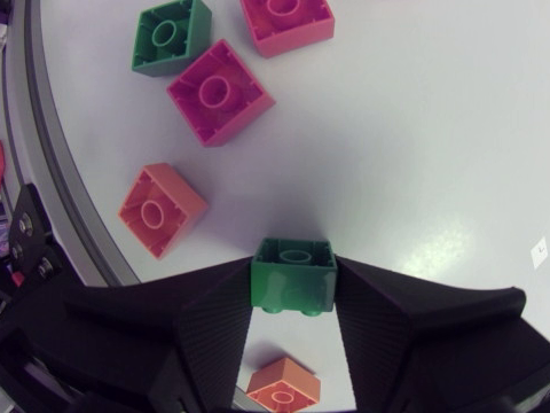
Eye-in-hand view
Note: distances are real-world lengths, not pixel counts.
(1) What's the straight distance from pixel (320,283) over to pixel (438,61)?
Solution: 112 millimeters
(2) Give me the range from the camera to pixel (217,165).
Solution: 121 millimeters
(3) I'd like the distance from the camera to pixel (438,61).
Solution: 90 millimeters
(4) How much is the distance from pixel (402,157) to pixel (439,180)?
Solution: 22 millimeters
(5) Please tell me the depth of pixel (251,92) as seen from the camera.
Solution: 103 millimeters
